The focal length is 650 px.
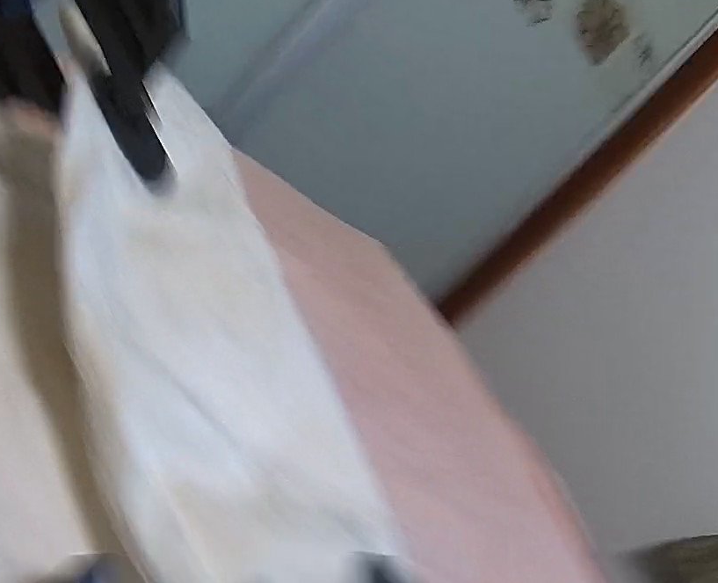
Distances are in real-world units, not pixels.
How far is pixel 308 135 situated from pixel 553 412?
86.5 cm

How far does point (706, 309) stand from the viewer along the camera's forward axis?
139.8 centimetres

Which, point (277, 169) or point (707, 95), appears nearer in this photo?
point (277, 169)

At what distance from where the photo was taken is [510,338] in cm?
166.2

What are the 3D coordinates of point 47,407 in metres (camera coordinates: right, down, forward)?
(-0.109, 0.038, 0.212)

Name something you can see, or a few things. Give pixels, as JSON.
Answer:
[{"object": "lifted leg", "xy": [189, 353]}]

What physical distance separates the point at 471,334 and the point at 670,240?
0.58 meters

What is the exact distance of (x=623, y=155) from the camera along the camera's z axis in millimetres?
1584

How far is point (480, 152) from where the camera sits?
136.5 centimetres

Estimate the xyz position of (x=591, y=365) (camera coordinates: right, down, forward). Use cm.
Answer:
(55.9, 15.4, 151.2)

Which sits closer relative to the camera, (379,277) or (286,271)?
(286,271)

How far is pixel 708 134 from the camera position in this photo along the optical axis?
1523mm

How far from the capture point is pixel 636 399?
4.650 ft

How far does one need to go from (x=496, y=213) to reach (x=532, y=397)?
17.57 inches

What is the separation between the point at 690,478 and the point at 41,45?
142.3cm

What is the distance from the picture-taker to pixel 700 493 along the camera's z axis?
124.9cm

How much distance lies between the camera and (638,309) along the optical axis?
1.49 meters

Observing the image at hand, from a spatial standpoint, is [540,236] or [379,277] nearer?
[379,277]
